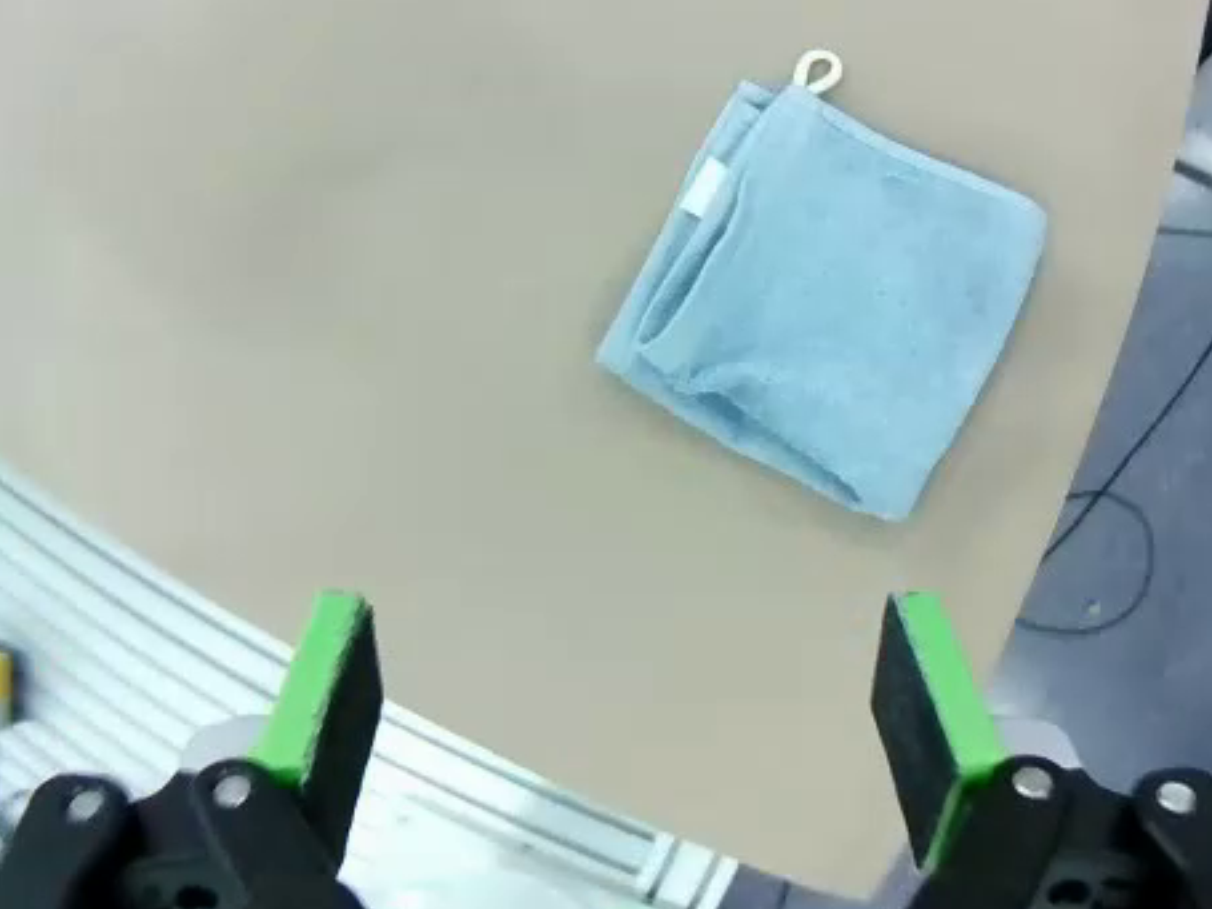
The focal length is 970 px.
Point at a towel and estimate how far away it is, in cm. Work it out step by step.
Location: (829, 291)
Edge pixels: (668, 216), (987, 378)
Span in pixels = sqrt((987 - 668)^2 + (378 - 216)^2) = 358 px
Physical span ≈ 18.2 cm
Depth = focal length * physical span / span in pixels = 970 * 18.2 / 358 = 49.3 cm
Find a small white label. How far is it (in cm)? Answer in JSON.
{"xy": [712, 174], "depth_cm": 49.9}
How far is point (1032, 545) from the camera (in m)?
0.466
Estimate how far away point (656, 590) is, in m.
0.490
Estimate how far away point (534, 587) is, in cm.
49.9
